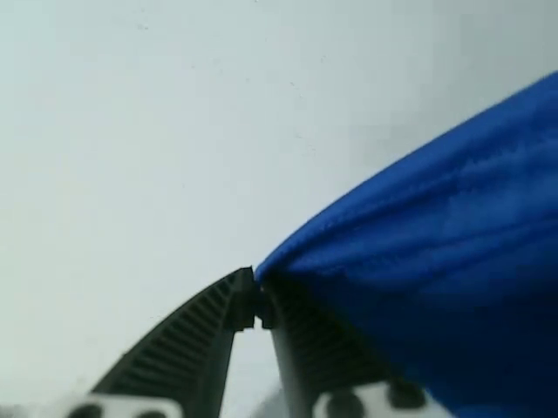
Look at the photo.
### please estimate depth for the point at (516, 48)
Answer in millimeters. Roughly is fine. Just the number.
341

### Say the depth of the point at (112, 401). Answer in millimeters. Roughly is fine. Just the number.
77

### Which has the larger depth value, the point at (475, 103) or the point at (360, 355)?
point at (475, 103)

### Next, the distance between the point at (180, 172) and the point at (360, 355). Answer in millimeters. Roughly is fine. Just the number.
262

